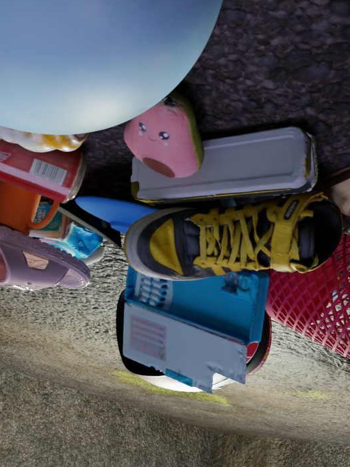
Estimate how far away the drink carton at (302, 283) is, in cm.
91.9
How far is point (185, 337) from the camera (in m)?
0.818
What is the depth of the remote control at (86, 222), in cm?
87.2
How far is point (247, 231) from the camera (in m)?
0.618
